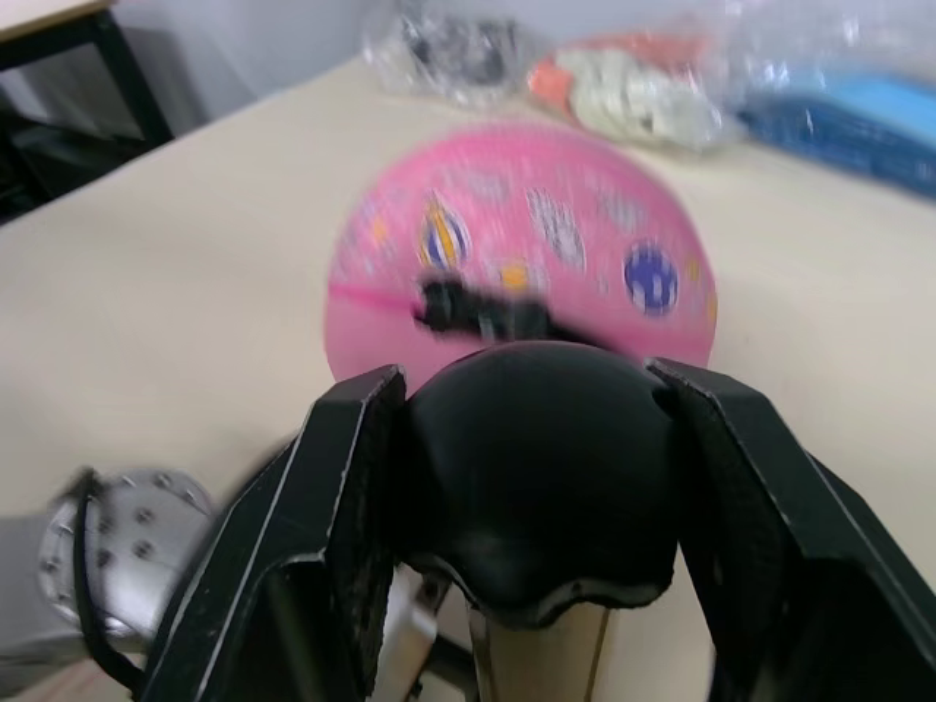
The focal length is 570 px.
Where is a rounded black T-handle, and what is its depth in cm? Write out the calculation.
Pixel: (537, 454)
Opposite edges: (392, 473), (676, 495)
Size in the image = √((676 - 392)² + (495 - 473)²) = 285 px
Physical size ≈ 3.8 cm
Depth = focal length · physical size / size in the image = 570 · 3.8 / 285 = 7.6 cm
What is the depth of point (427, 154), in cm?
24.1
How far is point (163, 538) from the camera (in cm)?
20.7
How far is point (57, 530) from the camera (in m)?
0.209
